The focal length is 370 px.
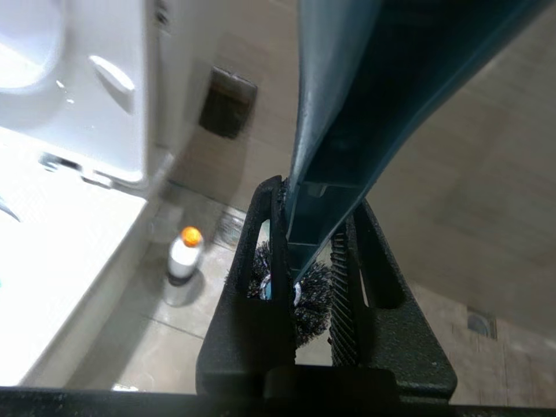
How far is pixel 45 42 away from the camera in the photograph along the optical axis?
384 mm

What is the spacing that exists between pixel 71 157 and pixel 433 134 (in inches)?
23.28

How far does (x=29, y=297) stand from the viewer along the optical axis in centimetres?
42.6

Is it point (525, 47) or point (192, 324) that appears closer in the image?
point (525, 47)

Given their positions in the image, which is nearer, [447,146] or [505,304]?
[447,146]

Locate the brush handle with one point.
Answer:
(344, 116)

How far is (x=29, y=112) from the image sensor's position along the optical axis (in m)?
0.435

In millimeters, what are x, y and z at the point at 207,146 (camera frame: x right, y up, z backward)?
(-168, 148, -885)

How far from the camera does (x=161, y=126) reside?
0.480 metres

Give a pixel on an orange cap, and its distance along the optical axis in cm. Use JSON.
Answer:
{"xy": [191, 236], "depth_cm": 66.6}

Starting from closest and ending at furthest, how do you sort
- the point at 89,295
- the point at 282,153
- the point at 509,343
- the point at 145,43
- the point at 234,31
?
1. the point at 145,43
2. the point at 89,295
3. the point at 234,31
4. the point at 282,153
5. the point at 509,343

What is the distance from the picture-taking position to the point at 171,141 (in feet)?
1.782

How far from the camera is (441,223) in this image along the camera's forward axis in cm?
85.2

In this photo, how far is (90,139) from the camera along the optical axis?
0.453 m

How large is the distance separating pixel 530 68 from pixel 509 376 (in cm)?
85.2

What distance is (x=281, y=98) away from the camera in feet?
2.385

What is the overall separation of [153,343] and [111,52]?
64.4cm

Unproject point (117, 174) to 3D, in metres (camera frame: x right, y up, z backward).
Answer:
(-0.210, 0.045, -0.486)

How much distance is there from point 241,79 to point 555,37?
49.4cm
